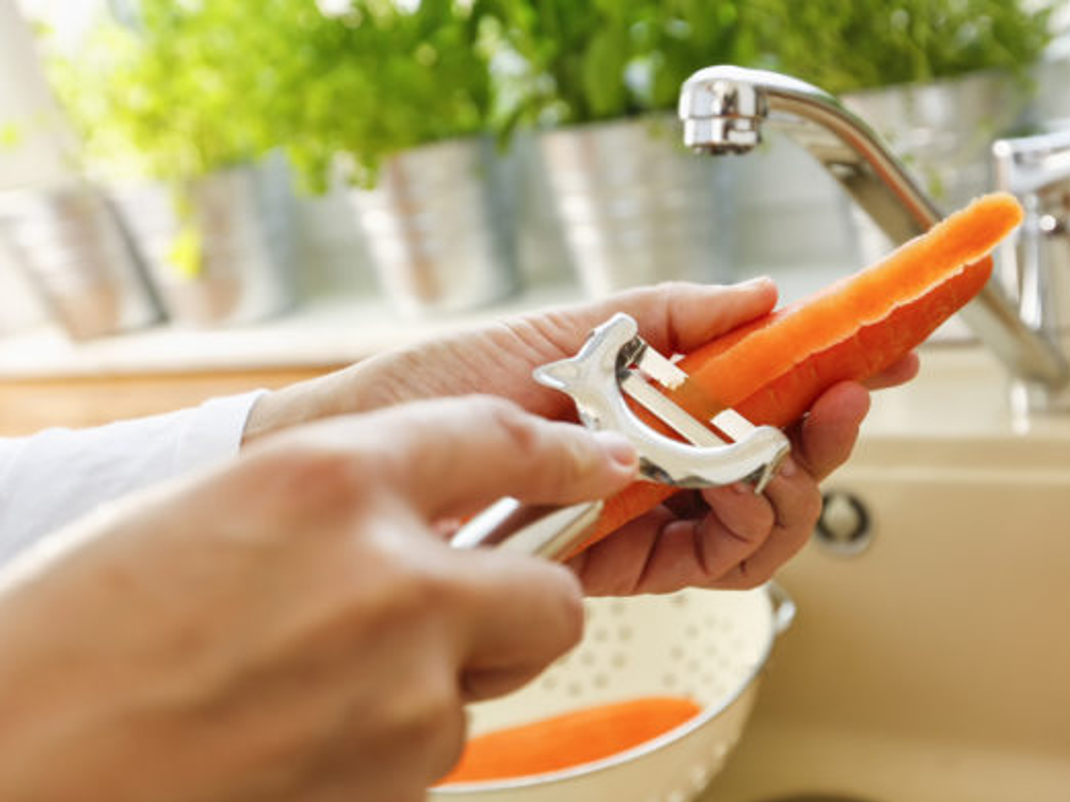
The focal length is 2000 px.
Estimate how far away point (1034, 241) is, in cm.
91.9
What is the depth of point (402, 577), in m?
0.534
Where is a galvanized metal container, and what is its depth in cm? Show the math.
Position in the image: (640, 204)
Endpoints: (540, 138), (732, 265)
Span in the image = sqrt((732 - 540)^2 + (265 - 138)^2) = 230 px
Real span ≈ 13.0 cm
Distance from the camera = focal length * real span / span in the image = 2000 * 13.0 / 230 = 113.0 cm
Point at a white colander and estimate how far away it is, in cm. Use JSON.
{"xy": [636, 776], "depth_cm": 85.5}
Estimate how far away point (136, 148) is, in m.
1.283
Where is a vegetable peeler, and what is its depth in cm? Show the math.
Position in the image: (661, 454)
Endpoints: (456, 536), (710, 401)
Span in the image = sqrt((710 - 456)^2 + (536 - 401)^2) = 288 px
Real span ≈ 9.2 cm
Distance from the camera = focal length * real span / span in the image = 2000 * 9.2 / 288 = 63.9 cm
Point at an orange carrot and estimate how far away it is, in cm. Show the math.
Position in the image: (837, 333)
Endpoints: (583, 546), (1017, 210)
Span in the image = sqrt((1017 - 583)^2 + (546 - 210)^2) = 549 px
Real span ≈ 19.5 cm
Distance from the camera = focal length * real span / span in the image = 2000 * 19.5 / 549 = 71.0 cm
